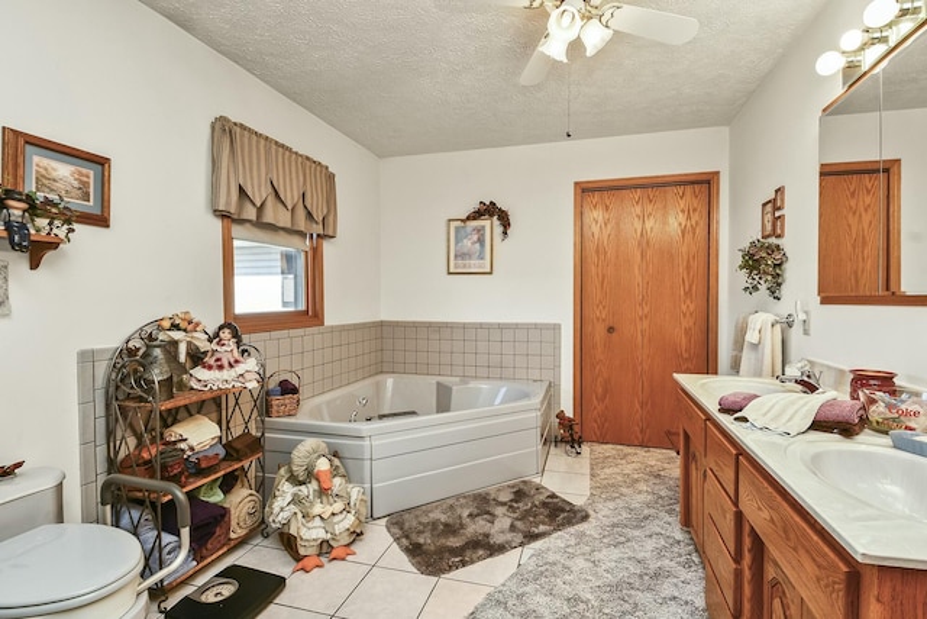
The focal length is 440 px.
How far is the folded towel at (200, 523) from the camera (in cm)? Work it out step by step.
Edges: (162, 504), (213, 536)
Physical size: about 25.2 cm
Size in pixels = sqrt((213 - 162)^2 + (536 - 504)^2) = 60 px
Depth = focal length * physical size / size in pixels = 440 * 25.2 / 60 = 184.8 cm
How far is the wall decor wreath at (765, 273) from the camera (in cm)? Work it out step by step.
Edges: (773, 239), (773, 299)
Physical size: about 31.2 cm
Size in pixels = 299 - 239 = 60 px
Depth = focal length * physical size / size in pixels = 440 * 31.2 / 60 = 228.8 cm
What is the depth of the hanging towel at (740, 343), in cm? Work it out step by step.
Edges: (743, 314), (732, 373)
Physical size: about 35.9 cm
Size in pixels = sqrt((743 - 732)^2 + (373 - 314)^2) = 60 px
Depth = focal length * physical size / size in pixels = 440 * 35.9 / 60 = 263.3 cm
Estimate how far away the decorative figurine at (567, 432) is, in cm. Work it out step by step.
Edges: (563, 409), (570, 454)
Physical size: about 34.9 cm
Size in pixels = sqrt((570 - 563)^2 + (454 - 409)^2) = 46 px
Depth = focal length * physical size / size in pixels = 440 * 34.9 / 46 = 333.8 cm
